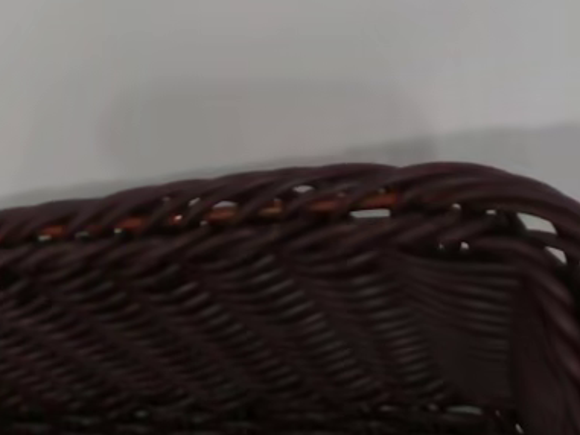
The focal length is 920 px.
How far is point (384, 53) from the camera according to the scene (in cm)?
32.5

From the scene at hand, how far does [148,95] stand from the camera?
1.184ft

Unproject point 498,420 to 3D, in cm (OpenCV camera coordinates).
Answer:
(6.0, 5.8, 26.0)

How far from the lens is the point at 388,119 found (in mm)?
318

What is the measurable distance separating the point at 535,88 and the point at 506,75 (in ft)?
0.04

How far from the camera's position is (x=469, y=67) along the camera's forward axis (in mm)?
311

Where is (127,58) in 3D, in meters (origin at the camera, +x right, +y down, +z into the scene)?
(-0.063, -0.062, 0.368)

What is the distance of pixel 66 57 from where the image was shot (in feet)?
1.24

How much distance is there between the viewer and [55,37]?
1.250 ft

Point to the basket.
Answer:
(314, 318)

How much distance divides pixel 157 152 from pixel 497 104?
129 millimetres

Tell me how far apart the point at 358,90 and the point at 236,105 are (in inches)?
1.89

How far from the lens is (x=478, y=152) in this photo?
0.30 meters

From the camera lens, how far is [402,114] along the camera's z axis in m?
0.32

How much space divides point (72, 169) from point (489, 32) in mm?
168
